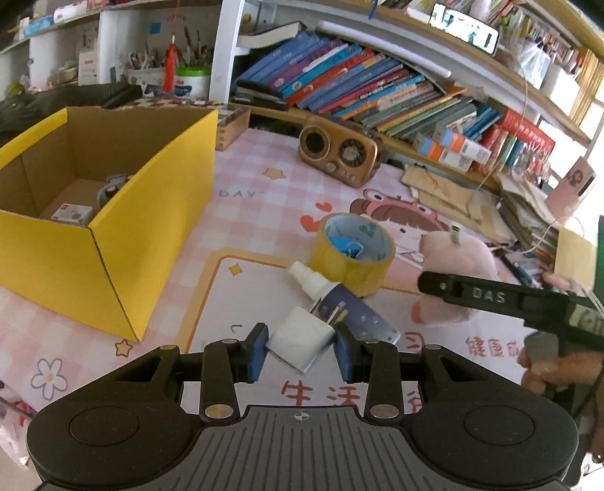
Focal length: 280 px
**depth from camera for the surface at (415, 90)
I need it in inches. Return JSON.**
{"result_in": 20.2}

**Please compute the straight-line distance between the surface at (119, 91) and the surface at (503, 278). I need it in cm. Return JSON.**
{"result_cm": 85.7}

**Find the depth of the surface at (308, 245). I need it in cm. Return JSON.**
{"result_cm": 31.3}

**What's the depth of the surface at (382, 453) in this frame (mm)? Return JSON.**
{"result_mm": 46}

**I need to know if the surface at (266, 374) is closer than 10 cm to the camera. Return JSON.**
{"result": false}

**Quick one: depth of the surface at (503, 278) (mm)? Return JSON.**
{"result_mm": 367}

